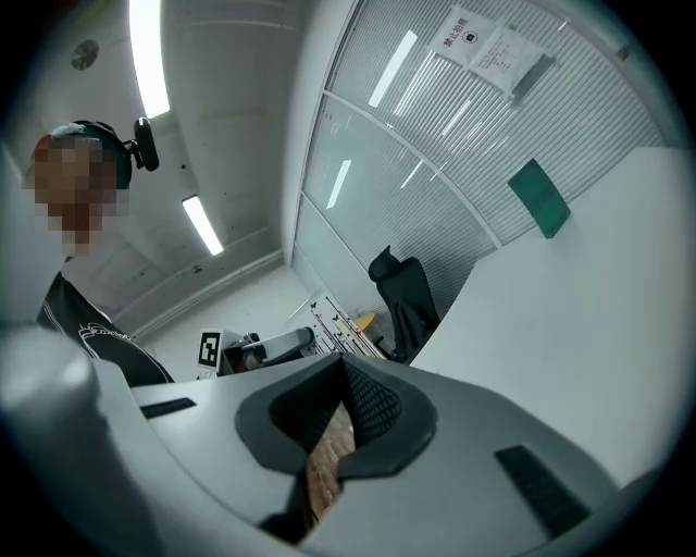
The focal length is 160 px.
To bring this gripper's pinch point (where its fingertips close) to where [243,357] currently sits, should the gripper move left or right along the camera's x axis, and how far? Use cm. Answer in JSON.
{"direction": "left", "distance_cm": 15.0}

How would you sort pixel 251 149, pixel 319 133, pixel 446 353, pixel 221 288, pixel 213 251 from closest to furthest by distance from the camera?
pixel 446 353
pixel 319 133
pixel 251 149
pixel 213 251
pixel 221 288

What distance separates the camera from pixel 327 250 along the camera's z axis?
2.082m

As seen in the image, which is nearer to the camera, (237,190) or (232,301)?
(237,190)

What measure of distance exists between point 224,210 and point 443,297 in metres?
3.536

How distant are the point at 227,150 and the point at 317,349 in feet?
9.501

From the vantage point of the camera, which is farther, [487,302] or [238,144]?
[238,144]

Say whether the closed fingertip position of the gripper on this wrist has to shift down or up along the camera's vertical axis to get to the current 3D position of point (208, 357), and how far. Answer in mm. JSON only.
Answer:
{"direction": "down", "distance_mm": 76}

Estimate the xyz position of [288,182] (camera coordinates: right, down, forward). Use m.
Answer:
(-0.746, -1.178, 1.915)

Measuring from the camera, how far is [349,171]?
1.204 metres

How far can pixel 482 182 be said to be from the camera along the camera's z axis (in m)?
0.602

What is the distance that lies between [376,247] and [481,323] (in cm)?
110.3

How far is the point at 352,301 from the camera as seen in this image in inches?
88.09

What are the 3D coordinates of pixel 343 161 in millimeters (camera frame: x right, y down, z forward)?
(-26, -914, 1199)

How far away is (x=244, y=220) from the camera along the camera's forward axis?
300.6 centimetres

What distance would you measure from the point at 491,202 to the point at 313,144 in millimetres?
1525

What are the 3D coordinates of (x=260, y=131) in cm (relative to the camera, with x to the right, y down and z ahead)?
(-124.5, -206.1, 177.9)

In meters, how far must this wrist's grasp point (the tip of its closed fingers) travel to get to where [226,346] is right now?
0.209

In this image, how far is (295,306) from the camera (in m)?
3.445

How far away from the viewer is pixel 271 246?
3.696 meters

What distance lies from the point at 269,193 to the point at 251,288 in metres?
2.050

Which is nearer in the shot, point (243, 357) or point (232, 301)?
point (243, 357)

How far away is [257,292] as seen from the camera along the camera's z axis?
3342 millimetres

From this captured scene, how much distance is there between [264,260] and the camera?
3.289 m

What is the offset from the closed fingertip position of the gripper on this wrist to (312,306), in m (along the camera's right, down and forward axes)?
(-0.044, -0.003, 0.136)

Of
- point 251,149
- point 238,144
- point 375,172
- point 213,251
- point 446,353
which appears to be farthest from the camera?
point 213,251

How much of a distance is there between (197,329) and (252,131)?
12.338 ft
